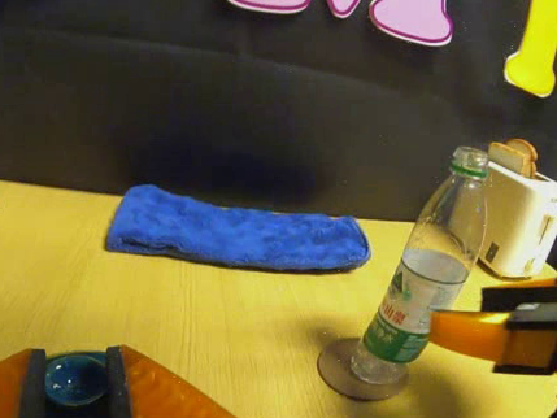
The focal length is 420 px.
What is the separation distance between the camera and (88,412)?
4.16 inches

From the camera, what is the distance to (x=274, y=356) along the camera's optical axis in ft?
1.186

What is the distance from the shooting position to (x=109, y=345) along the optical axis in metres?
0.315

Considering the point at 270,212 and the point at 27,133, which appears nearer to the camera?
the point at 27,133

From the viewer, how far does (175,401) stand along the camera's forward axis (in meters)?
0.109

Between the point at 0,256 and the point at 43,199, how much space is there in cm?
17.8

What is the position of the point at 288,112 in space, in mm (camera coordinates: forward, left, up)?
(559, -20, 145)

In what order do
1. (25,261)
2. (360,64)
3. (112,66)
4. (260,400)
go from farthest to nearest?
(360,64), (112,66), (25,261), (260,400)

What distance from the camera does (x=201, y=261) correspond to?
1.605 ft

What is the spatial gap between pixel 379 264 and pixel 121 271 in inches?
13.79

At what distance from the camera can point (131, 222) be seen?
1.581 feet

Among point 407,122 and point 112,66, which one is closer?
point 112,66

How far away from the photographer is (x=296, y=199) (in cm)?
64.8

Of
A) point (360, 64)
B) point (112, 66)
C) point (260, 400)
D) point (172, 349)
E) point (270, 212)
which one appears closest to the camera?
point (260, 400)

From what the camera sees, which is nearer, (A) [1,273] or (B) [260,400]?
(B) [260,400]

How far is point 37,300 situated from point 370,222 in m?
0.538

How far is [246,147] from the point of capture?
1.890 feet

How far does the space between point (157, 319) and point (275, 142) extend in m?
0.327

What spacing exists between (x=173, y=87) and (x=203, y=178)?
0.521 ft

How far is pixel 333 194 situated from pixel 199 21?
35.2cm

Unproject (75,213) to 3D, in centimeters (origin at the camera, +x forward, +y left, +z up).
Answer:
(52.0, 27.8, -1.0)

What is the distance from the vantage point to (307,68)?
52.9cm

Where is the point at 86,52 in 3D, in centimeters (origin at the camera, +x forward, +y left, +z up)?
(43.9, 22.7, 22.6)
